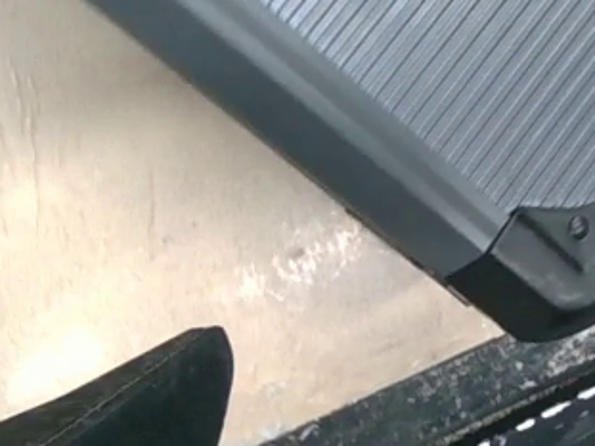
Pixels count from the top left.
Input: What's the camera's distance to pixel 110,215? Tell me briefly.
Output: 28.1 cm or so.
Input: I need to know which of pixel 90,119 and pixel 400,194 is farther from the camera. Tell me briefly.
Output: My answer is pixel 90,119.
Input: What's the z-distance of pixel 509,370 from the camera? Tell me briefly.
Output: Approximately 33.2 cm.
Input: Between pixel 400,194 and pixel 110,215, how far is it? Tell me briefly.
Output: Around 11.8 cm.
